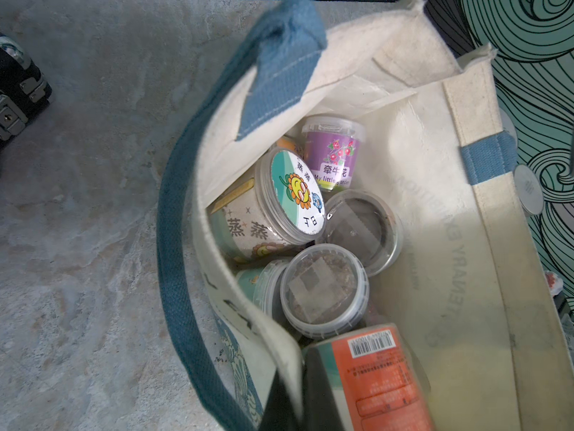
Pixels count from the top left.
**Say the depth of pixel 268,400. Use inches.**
2.7 inches

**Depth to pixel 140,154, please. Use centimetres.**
27.8 centimetres

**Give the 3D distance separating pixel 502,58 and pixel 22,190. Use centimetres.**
82.2 centimetres

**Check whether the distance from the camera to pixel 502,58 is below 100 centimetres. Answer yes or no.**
yes

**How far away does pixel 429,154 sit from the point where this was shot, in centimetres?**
23.5 centimetres

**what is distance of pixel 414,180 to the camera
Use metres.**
0.251 metres

